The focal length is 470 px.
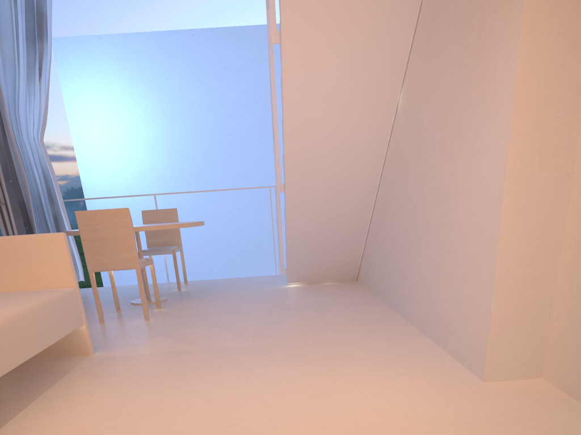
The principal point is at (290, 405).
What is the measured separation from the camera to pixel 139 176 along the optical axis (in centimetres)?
802

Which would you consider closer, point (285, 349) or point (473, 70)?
point (473, 70)

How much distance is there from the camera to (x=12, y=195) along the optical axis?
2.38 m

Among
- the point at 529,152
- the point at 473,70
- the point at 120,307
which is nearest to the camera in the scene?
the point at 529,152

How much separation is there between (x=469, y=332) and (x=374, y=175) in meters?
0.99

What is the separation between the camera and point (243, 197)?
8219 mm

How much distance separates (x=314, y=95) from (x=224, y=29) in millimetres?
7717

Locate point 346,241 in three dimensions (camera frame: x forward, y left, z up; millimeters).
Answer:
(2125, -257, 745)

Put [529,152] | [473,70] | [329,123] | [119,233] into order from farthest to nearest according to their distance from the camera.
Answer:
[119,233]
[329,123]
[473,70]
[529,152]

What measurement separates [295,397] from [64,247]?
0.81m

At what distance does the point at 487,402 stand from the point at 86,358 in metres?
1.10

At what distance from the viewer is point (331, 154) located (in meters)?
1.65

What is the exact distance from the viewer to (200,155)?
7.93m

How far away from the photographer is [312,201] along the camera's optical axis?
73.4 inches

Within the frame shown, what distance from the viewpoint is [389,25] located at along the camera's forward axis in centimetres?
125

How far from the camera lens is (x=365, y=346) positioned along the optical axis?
131 cm

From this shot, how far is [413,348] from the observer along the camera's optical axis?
1.27 metres

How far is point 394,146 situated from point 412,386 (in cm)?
99

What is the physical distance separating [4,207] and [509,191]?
8.57 feet

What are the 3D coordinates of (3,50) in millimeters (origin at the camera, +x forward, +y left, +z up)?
(2232, 1374, 1699)

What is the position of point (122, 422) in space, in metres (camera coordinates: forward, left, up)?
(0.93, 0.33, -0.03)

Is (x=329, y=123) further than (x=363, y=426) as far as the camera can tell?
Yes
